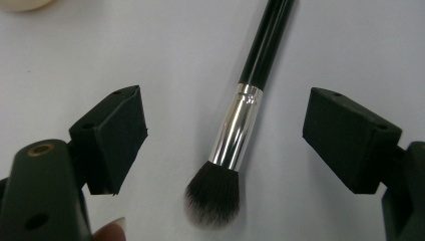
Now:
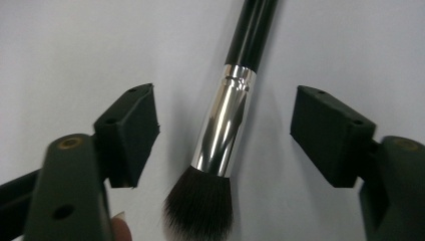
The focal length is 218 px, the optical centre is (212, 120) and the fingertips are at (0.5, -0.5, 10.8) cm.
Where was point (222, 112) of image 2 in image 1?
[235, 120]
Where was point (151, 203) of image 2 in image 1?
[174, 191]
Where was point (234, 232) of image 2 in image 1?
[240, 220]
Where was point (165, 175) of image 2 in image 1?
[187, 169]
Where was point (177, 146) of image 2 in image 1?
[197, 146]
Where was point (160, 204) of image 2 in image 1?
[182, 190]
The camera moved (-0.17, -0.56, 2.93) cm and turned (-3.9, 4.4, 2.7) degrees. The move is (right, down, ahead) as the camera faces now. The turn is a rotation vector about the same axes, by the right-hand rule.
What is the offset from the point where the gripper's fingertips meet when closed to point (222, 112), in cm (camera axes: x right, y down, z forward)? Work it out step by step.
Match in image 1: (235, 120)
Lens distortion: small
Corrected for the turn = (235, 120) rotated by (3.9, -4.4, -2.7) degrees = (218, 104)
Disparity in y = 104 - 112 = -8 px, too small to triangulate
Depth by eye: about 10.2 cm
Right of the camera = (x - centre x) * depth / focal length = (222 - 212) * 10.2 / 218 = 0.5 cm
Down from the camera = (y - centre y) * depth / focal length = (112 - 120) * 10.2 / 218 = -0.4 cm
Offset = (right, down, depth) - fingertips = (0.5, -0.4, 10.2) - (0.5, -0.5, 10.8) = (0.0, 0.1, -0.6) cm
Would closing now pinch that exact spot? yes
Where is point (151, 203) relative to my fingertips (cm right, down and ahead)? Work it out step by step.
Match in image 1: (174, 191)
Lens distortion: small
Corrected for the turn = (174, 191) rotated by (3.9, -4.4, -2.7) degrees = (160, 178)
Disparity in y = 178 - 203 = -25 px
Pixels from centre = 178 - 120 = 58 px
Depth = (focal length * move down - pixels from centre * move ahead) / disparity = (218 * (-0.56) - 58 * 2.93) / (-25) = (-122.08 - 169.94) / (-25) = -292.02 / (-25) = 11.7 cm
Right of the camera = (x - centre x) * depth / focal length = (151 - 212) * 11.7 / 218 = -3.3 cm
Down from the camera = (y - centre y) * depth / focal length = (203 - 120) * 11.7 / 218 = 4.5 cm
Offset = (right, down, depth) - fingertips = (-3.3, 4.5, 11.7) - (0.5, -0.5, 10.8) = (-3.8, 5.0, 0.9) cm
Would closing now pinch that exact spot? no
